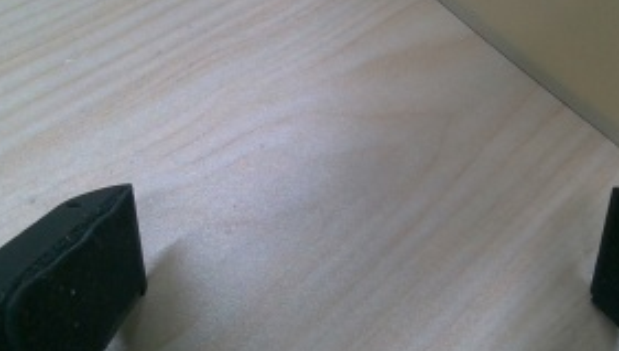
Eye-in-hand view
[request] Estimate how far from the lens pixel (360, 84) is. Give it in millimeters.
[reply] Approximately 113mm.
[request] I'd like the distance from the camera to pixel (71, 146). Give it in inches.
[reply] Approximately 4.3in.
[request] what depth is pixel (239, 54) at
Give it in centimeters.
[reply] Approximately 11.8cm.
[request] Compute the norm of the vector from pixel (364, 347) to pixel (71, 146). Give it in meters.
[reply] Approximately 0.077m.
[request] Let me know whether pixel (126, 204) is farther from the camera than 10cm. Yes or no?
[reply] No.
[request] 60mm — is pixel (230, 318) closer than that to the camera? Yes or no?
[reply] No.
